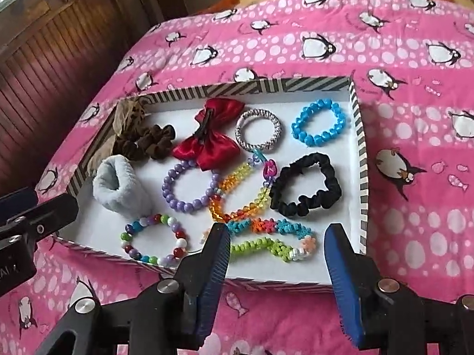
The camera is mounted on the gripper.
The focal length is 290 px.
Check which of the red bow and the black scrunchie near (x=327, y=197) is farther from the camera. the red bow
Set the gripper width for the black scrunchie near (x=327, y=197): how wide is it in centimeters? ~6.3 cm
